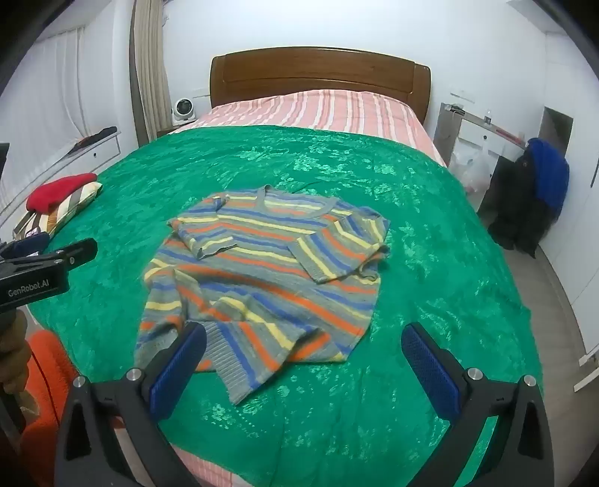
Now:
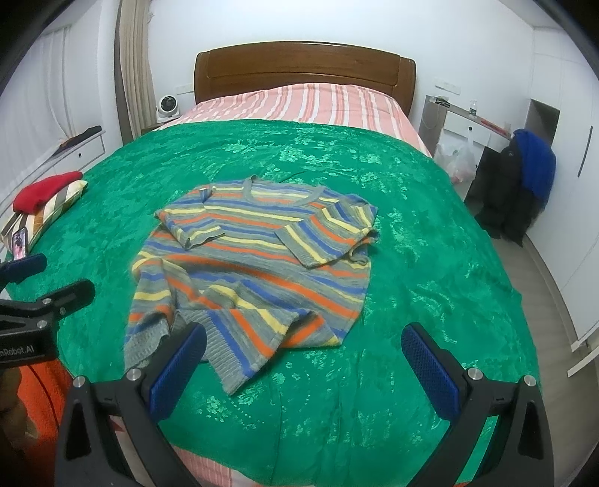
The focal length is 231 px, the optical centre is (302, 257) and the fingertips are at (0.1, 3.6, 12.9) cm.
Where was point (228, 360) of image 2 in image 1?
[235, 371]
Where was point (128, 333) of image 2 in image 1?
[138, 341]
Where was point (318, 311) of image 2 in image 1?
[325, 328]
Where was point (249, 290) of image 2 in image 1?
[259, 304]
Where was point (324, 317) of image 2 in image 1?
[330, 333]
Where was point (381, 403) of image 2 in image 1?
[382, 419]
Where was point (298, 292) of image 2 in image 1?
[306, 307]
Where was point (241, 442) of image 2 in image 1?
[243, 449]
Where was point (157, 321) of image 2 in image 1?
[167, 331]
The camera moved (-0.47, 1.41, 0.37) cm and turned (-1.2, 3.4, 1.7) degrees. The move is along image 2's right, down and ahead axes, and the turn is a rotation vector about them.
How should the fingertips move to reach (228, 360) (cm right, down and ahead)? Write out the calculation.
Same point in image 1: (235, 371)
Lens distortion: too large to triangulate
Depth ≈ 22.4 cm
Right of the camera ≈ -8.0 cm
Down from the camera ≈ 11.2 cm
Offset = (right, down, depth) - fingertips = (-8.0, 11.2, 22.4) - (0.1, 3.6, 12.9) = (-8.1, 7.6, 9.5) cm
Would the fingertips close on that exact spot? no
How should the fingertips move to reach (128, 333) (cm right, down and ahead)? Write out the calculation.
Same point in image 1: (138, 341)
Lens distortion: too large to triangulate
Depth ≈ 19.4 cm
Right of the camera ≈ -19.5 cm
Down from the camera ≈ 8.6 cm
Offset = (right, down, depth) - fingertips = (-19.5, 8.6, 19.4) - (0.1, 3.6, 12.9) = (-19.6, 5.0, 6.5) cm
Would the fingertips close on that exact spot? no
